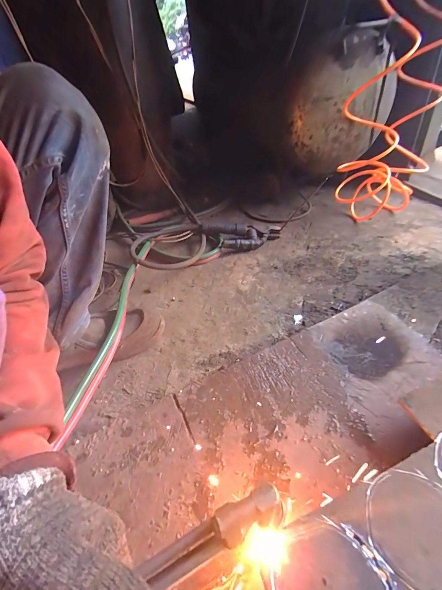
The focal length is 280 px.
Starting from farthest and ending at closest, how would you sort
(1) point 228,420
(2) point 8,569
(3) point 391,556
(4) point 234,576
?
1. (1) point 228,420
2. (4) point 234,576
3. (3) point 391,556
4. (2) point 8,569

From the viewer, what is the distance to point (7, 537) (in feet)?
0.602

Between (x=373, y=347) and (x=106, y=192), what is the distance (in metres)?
0.480

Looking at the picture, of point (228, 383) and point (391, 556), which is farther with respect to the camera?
point (228, 383)

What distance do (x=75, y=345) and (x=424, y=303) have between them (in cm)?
63.0

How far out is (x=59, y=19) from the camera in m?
0.640

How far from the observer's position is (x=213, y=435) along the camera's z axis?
15.95 inches

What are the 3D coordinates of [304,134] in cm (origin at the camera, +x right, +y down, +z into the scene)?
(21.4, -41.3, 69.1)

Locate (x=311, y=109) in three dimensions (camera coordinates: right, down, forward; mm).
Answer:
(220, -453, 653)

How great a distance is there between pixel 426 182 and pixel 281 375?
889mm

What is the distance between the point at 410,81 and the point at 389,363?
2.344 ft

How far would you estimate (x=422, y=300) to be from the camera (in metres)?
0.525

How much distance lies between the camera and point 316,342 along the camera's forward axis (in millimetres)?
487

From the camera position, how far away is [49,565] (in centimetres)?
17.8

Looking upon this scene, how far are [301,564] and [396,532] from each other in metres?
0.093

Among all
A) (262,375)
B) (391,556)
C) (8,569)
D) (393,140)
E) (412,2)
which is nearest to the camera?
(8,569)

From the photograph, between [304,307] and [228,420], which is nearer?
[228,420]

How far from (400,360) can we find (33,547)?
48.2 cm

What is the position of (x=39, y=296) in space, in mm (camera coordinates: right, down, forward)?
(-207, 0, 315)

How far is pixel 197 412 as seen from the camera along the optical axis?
42.8 centimetres

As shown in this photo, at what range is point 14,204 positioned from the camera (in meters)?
0.259

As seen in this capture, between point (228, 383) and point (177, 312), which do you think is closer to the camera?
point (228, 383)

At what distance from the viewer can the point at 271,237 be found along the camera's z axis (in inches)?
30.73
